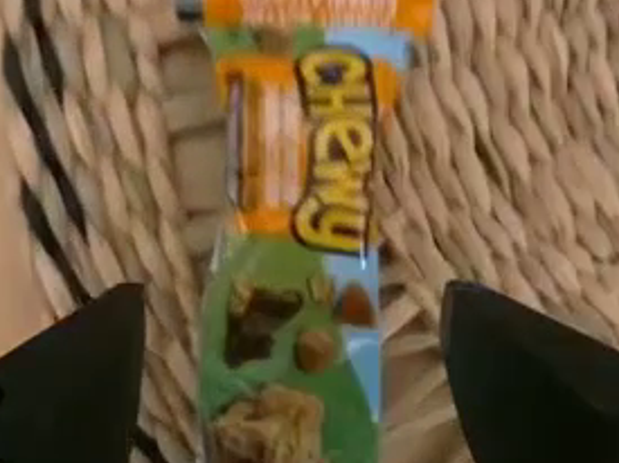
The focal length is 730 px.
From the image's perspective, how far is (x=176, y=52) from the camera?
0.137m

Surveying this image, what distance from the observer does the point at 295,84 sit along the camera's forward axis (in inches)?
4.84

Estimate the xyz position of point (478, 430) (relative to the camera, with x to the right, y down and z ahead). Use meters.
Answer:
(0.021, 0.025, 0.097)

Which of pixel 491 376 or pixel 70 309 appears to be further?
pixel 70 309

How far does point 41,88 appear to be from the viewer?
0.134 m

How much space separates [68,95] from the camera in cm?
13.4

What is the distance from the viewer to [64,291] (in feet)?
0.441

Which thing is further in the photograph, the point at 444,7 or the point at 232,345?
the point at 444,7

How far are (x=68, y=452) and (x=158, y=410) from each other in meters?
0.065

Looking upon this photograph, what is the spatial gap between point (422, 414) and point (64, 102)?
0.089 m

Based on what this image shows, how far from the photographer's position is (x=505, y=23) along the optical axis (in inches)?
5.78

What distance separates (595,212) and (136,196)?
87mm

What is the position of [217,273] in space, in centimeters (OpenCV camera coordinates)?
(-1.5, 0.7, 11.8)

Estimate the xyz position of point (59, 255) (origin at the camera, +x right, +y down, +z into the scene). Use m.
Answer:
(-0.048, 0.005, 0.134)

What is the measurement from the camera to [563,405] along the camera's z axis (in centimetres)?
7.8

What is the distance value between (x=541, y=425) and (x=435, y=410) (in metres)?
0.060

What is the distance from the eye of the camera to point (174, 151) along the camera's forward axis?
137 mm

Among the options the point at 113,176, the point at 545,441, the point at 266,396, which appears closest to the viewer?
the point at 545,441

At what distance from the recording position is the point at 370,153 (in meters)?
0.124

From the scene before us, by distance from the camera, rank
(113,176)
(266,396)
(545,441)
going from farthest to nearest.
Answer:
(113,176) > (266,396) > (545,441)

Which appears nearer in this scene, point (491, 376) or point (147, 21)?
point (491, 376)

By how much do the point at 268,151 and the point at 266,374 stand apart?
0.117 ft
